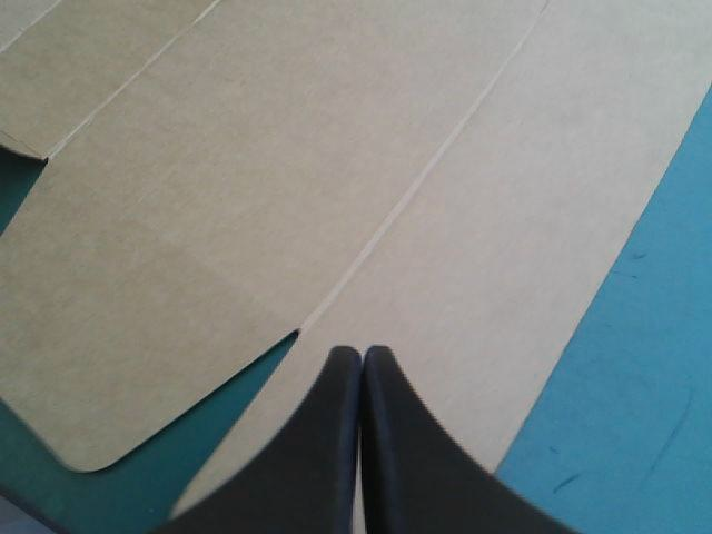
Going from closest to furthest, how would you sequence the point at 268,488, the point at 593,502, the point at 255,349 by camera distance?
the point at 268,488 < the point at 593,502 < the point at 255,349

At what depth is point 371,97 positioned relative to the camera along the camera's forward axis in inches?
11.97

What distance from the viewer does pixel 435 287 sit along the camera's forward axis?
9.88 inches

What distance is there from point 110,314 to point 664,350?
0.243m

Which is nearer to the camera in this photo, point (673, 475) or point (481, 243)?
point (673, 475)

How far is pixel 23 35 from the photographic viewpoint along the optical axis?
34.3 centimetres

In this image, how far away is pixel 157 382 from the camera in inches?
9.36

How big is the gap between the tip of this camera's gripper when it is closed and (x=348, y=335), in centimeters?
12.1

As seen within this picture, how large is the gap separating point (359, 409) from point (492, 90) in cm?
24.3

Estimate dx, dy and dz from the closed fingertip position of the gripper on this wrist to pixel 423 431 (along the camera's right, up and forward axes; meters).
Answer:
(0.009, 0.003, -0.038)

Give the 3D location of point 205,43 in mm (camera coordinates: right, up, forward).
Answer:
(-89, 118, 330)

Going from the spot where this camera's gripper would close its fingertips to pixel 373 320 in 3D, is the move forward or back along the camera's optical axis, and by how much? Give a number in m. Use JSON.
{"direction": "forward", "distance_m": 0.123}

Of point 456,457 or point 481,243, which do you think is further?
point 481,243

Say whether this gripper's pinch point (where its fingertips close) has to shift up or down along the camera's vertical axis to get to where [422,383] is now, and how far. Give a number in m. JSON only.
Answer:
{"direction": "down", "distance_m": 0.028}

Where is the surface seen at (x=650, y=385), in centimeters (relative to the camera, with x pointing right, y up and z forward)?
(12.1, -5.9, 22.7)

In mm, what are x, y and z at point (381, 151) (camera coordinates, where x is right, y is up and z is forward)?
(14, 47, 287)

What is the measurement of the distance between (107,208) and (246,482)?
0.242 metres

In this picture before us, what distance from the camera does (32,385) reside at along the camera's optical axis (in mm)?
240

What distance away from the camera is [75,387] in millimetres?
239

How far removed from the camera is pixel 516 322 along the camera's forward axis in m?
0.241

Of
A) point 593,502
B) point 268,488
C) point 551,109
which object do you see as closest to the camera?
point 268,488

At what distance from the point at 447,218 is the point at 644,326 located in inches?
3.81

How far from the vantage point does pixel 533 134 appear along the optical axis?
0.286m

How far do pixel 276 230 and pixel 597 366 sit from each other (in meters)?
0.156

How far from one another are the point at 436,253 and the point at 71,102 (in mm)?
223

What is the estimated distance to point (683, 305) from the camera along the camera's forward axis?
0.793 feet

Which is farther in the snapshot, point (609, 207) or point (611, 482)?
point (609, 207)
